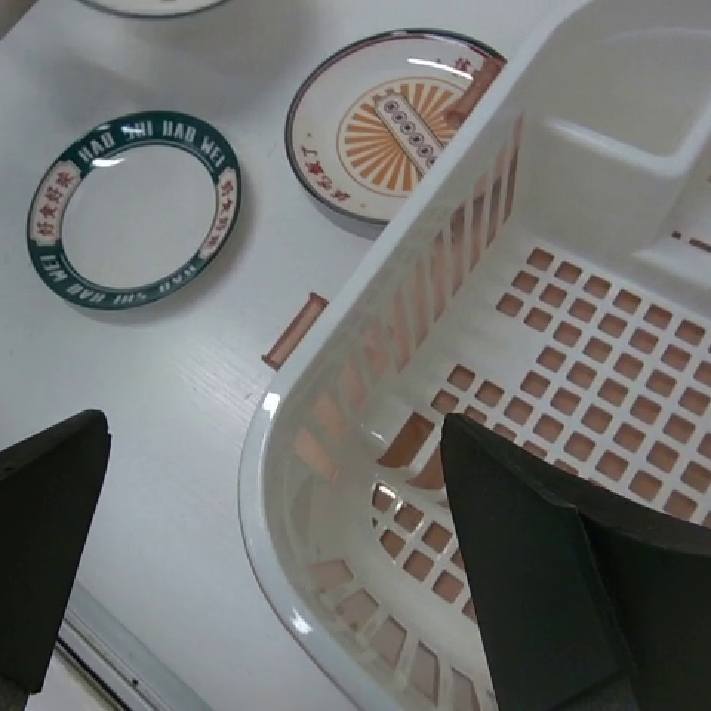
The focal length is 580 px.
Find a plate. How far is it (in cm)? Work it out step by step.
Position in the image: (135, 208)
Endpoints: (53, 291), (215, 129)
Span in the image = sqrt((215 - 53)^2 + (291 - 129)^2) = 229 px
Physical span: about 19.9 cm
Distance from the camera = focal length * physical span / span in the image = 580 * 19.9 / 229 = 50.4 cm
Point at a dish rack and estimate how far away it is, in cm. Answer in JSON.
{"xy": [556, 292], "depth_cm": 41.6}
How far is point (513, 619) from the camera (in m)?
0.100
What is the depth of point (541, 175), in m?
0.381
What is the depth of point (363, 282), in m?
0.277
